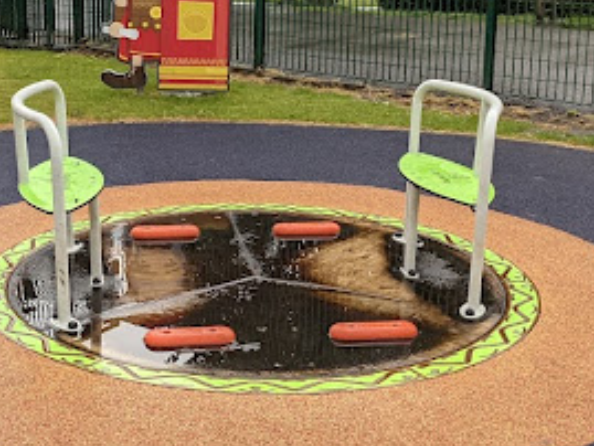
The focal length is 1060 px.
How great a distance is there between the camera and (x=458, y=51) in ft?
35.7

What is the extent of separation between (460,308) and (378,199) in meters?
1.86

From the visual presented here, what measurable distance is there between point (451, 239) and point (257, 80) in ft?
16.6

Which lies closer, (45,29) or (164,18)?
(164,18)

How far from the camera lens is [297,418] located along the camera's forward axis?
387 cm

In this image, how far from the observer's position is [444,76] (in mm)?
10632

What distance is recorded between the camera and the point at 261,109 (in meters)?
9.24

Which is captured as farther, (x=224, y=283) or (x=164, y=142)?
(x=164, y=142)

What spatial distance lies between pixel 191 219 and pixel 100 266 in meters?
1.14

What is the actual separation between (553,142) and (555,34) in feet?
12.8

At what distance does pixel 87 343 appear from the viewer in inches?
175

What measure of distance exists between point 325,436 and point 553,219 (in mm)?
3189

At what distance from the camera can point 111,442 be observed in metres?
3.65

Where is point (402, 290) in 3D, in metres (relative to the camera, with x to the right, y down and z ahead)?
(0.50, 0.32, 5.16)

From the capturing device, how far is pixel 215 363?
4287mm

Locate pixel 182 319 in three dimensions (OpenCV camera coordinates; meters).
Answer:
(-0.51, 0.42, 4.73)

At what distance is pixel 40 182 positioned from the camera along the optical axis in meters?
4.65

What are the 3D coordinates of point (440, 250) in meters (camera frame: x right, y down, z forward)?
(0.76, 0.14, 5.80)

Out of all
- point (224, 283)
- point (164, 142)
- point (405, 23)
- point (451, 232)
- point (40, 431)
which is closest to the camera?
point (40, 431)

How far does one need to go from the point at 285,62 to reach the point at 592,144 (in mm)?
3811

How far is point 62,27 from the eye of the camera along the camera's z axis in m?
12.4

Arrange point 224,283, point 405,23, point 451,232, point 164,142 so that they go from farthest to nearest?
point 405,23 > point 164,142 > point 451,232 > point 224,283

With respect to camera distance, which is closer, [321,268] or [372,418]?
[372,418]
